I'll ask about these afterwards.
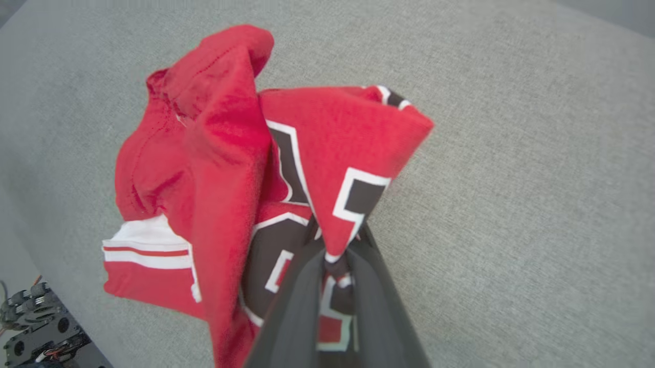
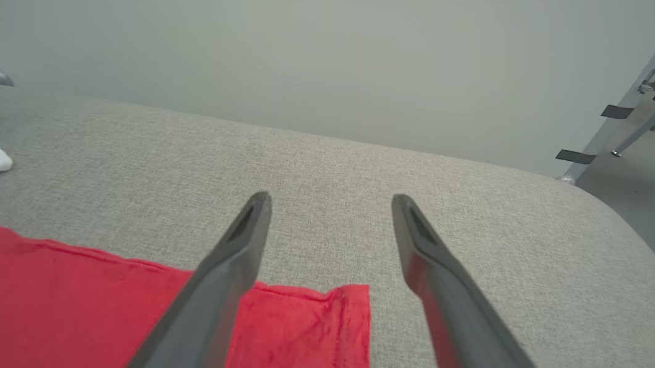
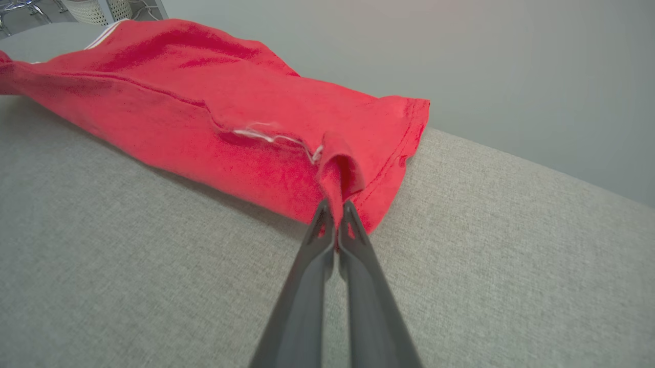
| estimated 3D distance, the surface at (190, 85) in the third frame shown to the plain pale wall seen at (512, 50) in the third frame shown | 41.0 cm |
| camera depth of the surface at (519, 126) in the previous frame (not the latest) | 51.9 cm |
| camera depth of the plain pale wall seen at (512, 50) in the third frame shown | 33.2 cm |
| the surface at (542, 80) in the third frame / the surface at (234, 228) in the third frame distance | 44.0 cm |
